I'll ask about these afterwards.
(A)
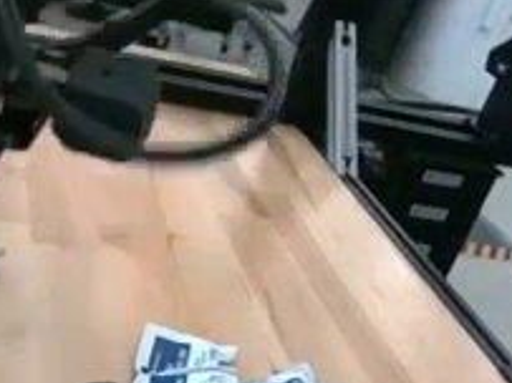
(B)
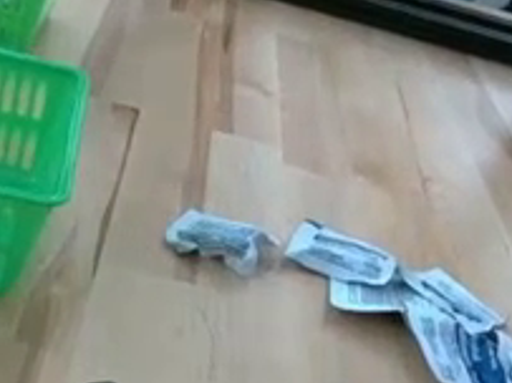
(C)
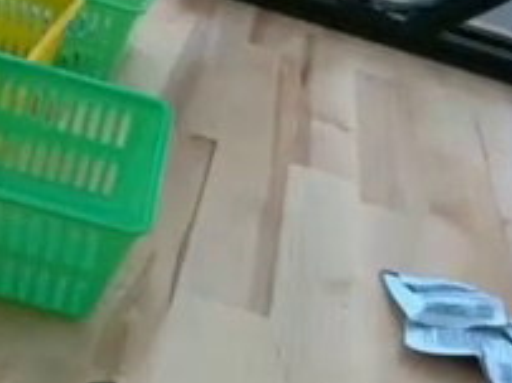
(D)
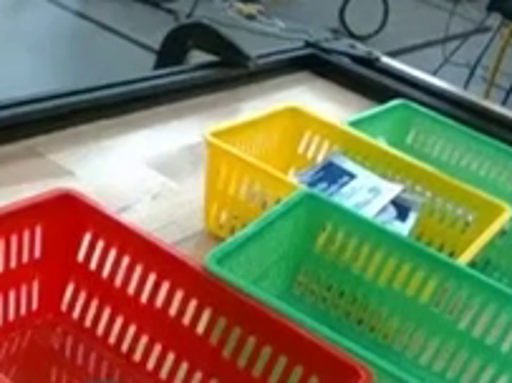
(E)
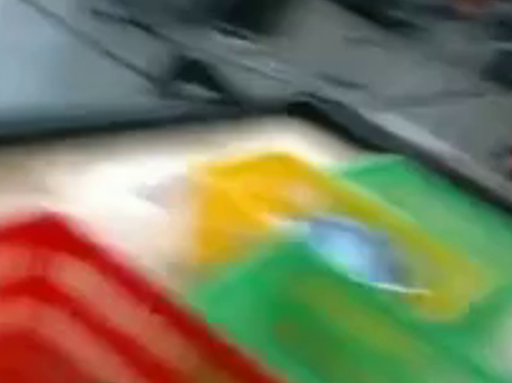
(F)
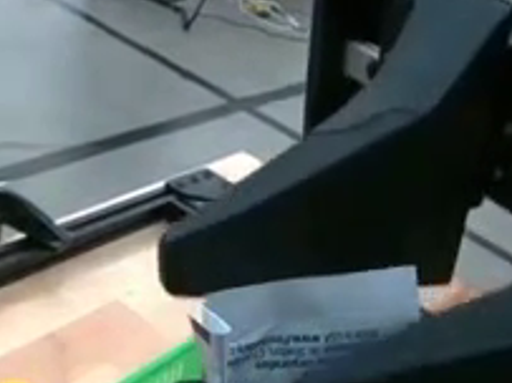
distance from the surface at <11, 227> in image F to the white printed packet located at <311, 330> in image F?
0.530m.

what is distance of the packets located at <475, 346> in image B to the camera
0.374m.

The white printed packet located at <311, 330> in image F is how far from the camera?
0.112m.

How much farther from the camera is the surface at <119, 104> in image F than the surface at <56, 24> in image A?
2.066m.

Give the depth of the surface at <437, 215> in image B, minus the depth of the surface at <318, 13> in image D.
-3.234m.

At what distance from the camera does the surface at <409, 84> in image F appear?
0.154m.

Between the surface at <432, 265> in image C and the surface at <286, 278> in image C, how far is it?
0.096m.

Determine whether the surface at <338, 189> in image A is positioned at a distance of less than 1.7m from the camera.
Yes.

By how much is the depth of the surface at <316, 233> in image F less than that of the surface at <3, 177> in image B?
0.236m.

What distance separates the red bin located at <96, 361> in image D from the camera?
0.354m.

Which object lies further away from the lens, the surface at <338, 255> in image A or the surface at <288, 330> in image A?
The surface at <338, 255> in image A.

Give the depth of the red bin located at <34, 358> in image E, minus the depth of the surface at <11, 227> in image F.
-0.247m.

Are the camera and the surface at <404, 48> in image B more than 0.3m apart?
Yes.

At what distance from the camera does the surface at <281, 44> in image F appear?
3.849m.

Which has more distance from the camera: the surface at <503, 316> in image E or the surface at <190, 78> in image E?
The surface at <190, 78> in image E.

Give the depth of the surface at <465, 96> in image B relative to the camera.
0.685m.

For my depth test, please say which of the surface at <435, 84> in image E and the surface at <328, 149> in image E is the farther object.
The surface at <435, 84> in image E.

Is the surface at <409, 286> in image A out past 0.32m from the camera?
Yes.

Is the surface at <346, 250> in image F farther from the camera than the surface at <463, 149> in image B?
No.

